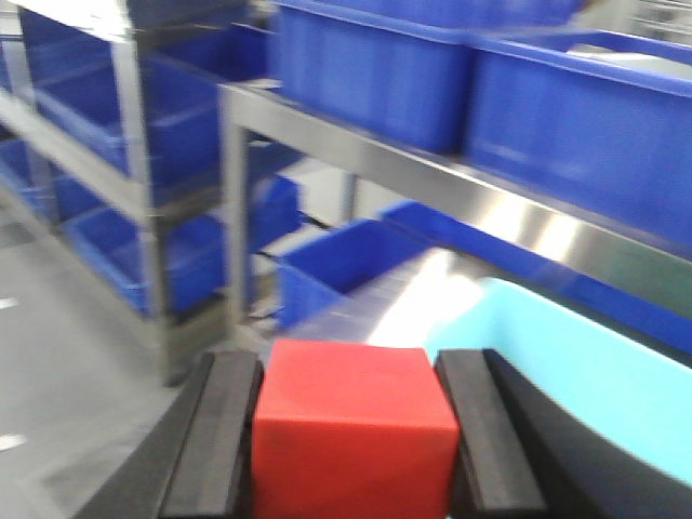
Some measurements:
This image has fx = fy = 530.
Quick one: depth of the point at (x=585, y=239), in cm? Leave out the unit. 57.9
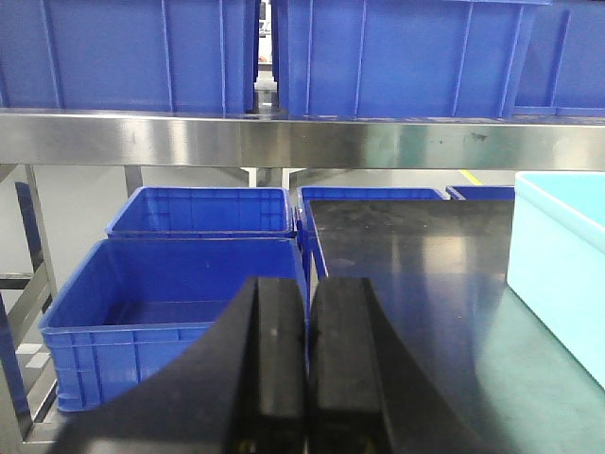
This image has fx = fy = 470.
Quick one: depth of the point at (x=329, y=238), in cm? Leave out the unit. 51.0
